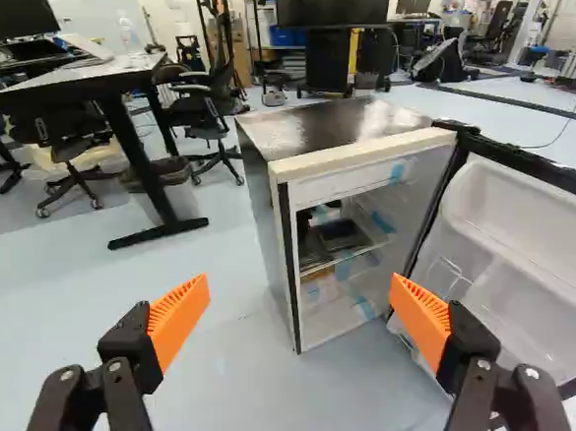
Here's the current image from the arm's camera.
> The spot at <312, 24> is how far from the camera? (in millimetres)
Approx. 3148 mm.
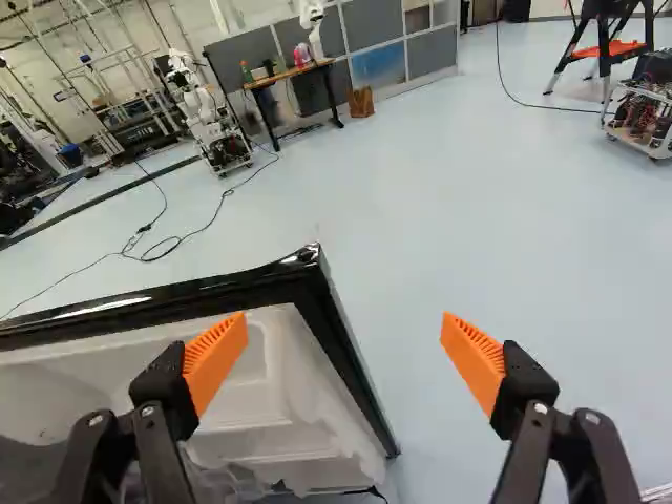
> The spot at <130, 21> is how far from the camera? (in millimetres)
Approx. 4376 mm.
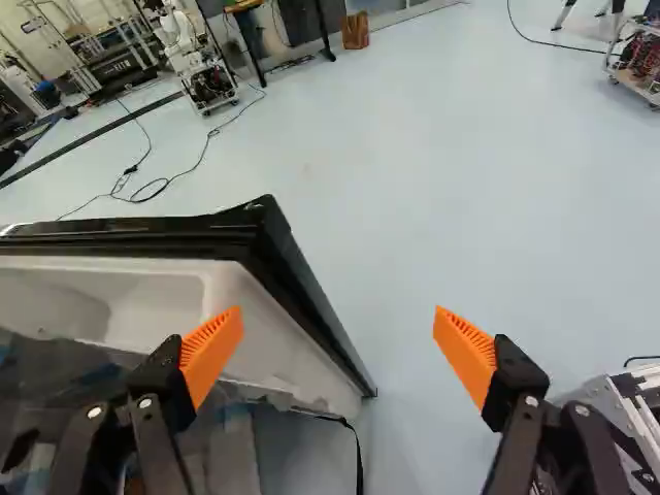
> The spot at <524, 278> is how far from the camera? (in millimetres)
Approx. 963 mm.
